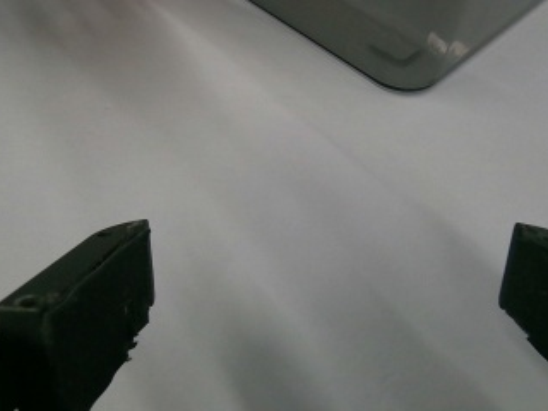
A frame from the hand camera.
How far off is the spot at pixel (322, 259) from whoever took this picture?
13.6 cm
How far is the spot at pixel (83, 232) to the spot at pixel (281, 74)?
11.5 cm
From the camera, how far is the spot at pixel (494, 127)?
16.5 cm
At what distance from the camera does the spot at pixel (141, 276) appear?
8.1 cm
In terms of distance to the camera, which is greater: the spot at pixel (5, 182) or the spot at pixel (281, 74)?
The spot at pixel (281, 74)
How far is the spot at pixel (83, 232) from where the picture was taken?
14.6 cm
